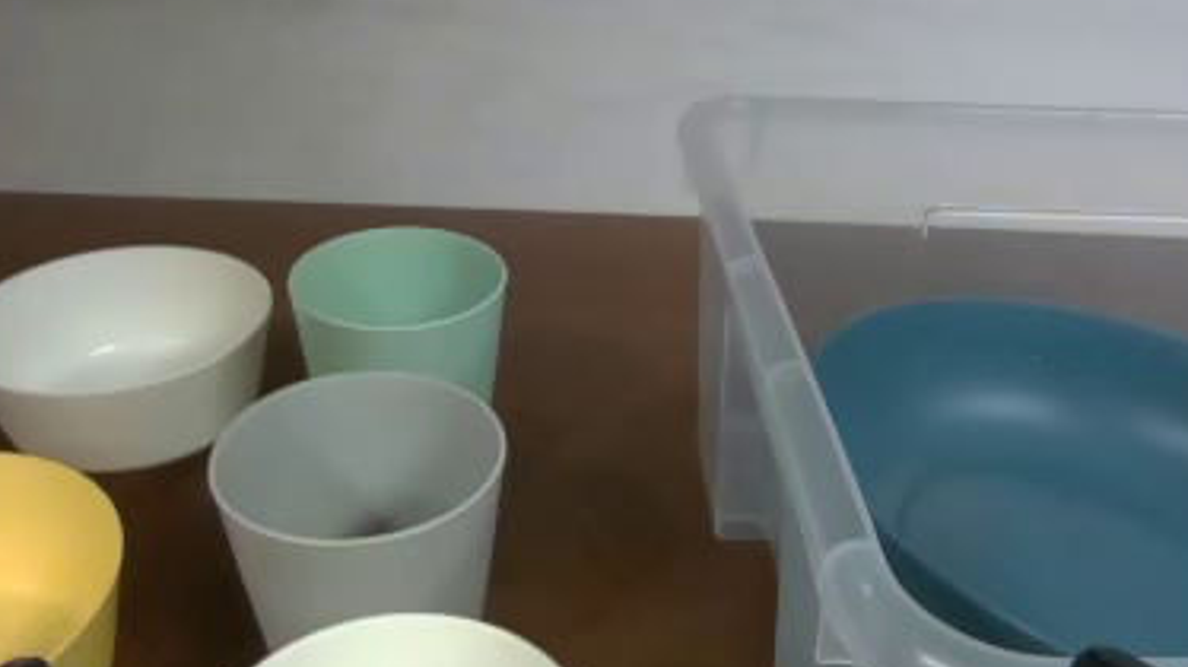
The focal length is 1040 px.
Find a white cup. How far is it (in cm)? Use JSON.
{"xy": [357, 458], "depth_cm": 31.2}
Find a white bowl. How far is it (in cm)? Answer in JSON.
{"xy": [109, 344], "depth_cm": 45.2}
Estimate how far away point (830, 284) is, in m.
0.411
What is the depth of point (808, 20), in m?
0.577
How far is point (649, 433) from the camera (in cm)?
43.4
